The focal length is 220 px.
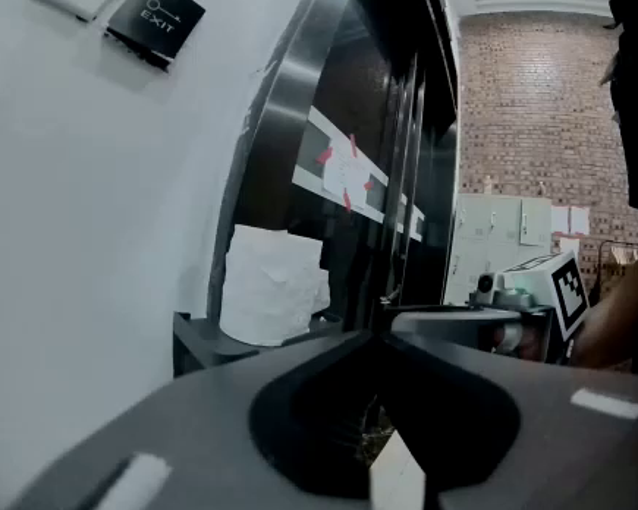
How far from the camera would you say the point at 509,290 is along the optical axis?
0.482ft

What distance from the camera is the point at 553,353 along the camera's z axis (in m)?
0.10

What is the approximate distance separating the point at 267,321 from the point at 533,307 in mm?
223

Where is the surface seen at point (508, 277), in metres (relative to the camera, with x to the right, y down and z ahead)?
(0.173, 0.027, 0.159)

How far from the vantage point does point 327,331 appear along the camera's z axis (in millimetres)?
257

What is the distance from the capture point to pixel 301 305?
0.724 feet

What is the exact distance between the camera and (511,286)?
0.15 meters

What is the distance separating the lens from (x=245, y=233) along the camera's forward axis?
0.21m

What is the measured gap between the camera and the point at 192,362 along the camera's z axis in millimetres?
187

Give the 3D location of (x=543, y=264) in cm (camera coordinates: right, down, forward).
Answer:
(18.2, 1.4, 12.5)

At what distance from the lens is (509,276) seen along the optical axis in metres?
0.16

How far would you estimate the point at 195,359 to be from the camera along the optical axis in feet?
0.60

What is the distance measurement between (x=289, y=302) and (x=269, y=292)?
0.85 inches

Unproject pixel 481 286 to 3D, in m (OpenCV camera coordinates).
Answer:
(0.155, 0.035, 0.178)

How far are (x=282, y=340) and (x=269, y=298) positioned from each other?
41 millimetres
